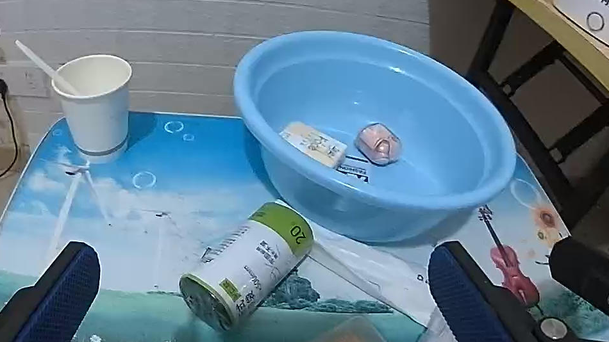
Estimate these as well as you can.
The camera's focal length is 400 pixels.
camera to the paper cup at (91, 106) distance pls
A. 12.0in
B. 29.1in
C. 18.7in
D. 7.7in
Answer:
A
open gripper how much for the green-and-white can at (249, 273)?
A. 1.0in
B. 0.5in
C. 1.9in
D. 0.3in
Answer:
C
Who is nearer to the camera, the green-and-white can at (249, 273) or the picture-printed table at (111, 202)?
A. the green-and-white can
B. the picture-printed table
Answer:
A
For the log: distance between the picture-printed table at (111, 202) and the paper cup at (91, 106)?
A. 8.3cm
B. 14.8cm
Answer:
A
